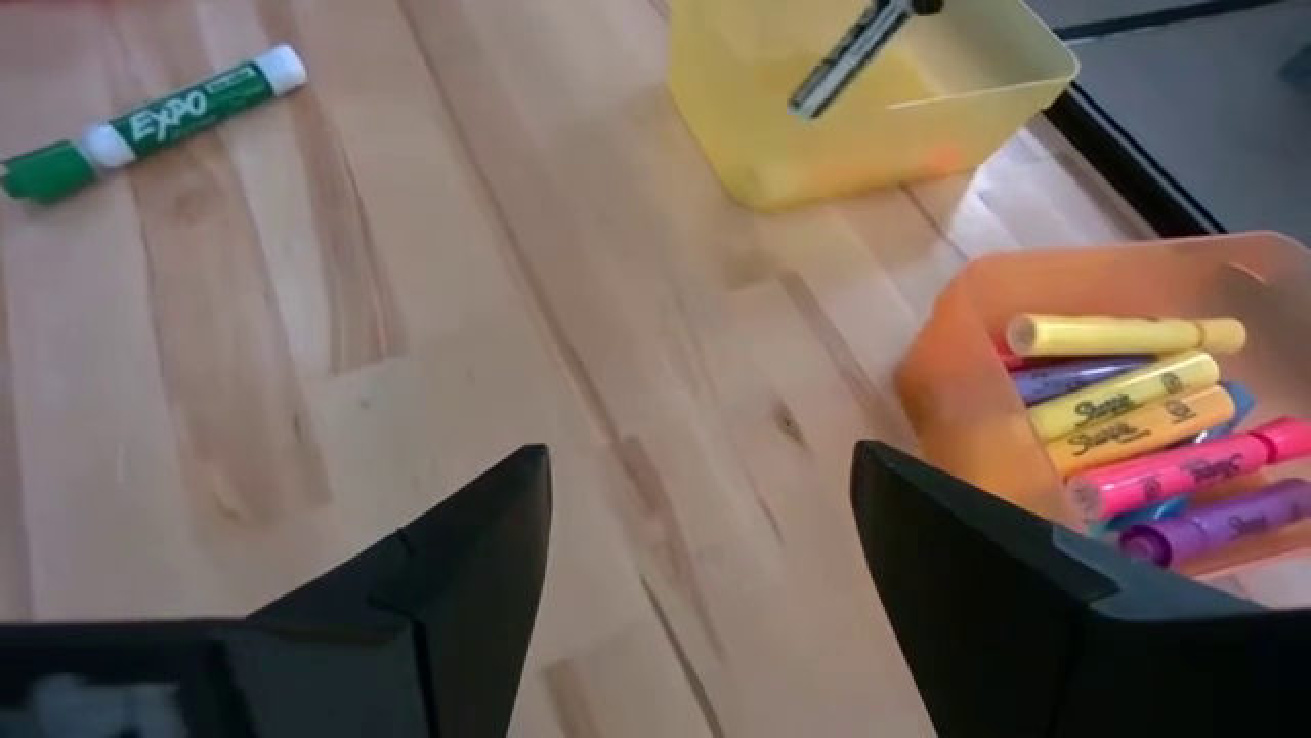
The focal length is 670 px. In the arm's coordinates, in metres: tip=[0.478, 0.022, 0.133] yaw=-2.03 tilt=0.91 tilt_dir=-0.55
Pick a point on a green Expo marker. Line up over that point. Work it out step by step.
Green Expo marker: pixel (44, 175)
Going straight down, the gripper lands at: (638, 626)
Gap right in the picture ≈ -0.239 m
Gap up in the picture ≈ 0.156 m
Picture right, in the arm's axes = (cos(yaw), sin(yaw)) = (cos(-2.03), sin(-2.03)) = (-0.443, -0.896)
Picture up, in the arm's axes = (-sin(yaw), cos(yaw)) = (0.896, -0.443)
Move = gap right · picture right + gap up · picture up = -0.239 · (-0.443, -0.896) + 0.156 · (0.896, -0.443) = (0.246, 0.145) m
New position = tip + move = (0.478, 0.022) + (0.246, 0.145) = (0.724, 0.167) m
Distance to move = √(0.246² + 0.145²) = 0.286 m
Lined up before moving (within 0.02 m)? 0.286 ≥ 0.02, so no
